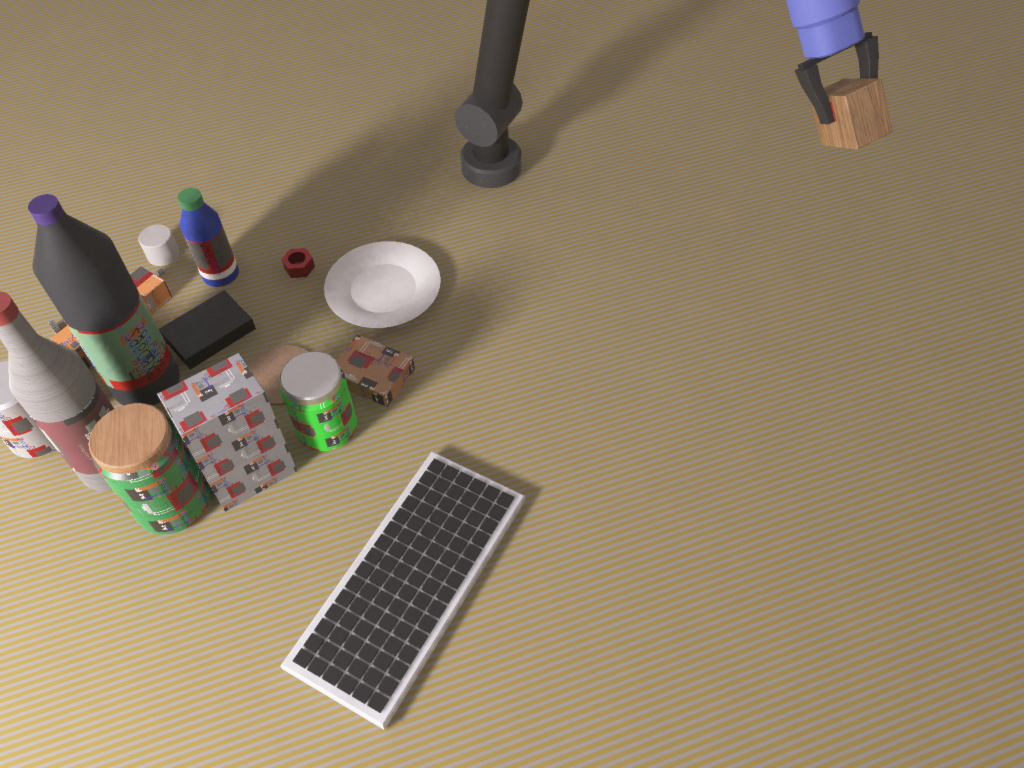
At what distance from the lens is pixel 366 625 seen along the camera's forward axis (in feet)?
3.209

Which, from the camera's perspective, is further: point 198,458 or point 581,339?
point 581,339

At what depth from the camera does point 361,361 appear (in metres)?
1.174

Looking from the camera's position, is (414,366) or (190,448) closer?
(190,448)

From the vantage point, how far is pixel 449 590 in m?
1.000

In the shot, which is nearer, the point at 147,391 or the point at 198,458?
the point at 198,458

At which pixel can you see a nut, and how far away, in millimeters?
[295,258], 1310 millimeters

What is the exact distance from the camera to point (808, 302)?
49.43 inches

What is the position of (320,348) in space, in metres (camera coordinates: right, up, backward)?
(-0.257, 0.048, -1.223)

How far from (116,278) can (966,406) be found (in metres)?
1.034

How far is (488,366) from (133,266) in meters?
0.550

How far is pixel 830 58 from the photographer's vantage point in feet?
5.181

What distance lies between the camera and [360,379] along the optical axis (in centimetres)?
115.7

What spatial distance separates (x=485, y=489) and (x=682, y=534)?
9.23 inches

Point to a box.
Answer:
[207,329]

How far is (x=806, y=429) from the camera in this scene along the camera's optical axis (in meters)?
1.134

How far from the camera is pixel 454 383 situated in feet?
3.889

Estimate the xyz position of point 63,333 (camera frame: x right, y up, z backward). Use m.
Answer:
(-0.590, 0.066, -1.199)

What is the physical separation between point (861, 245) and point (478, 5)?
84.7 centimetres
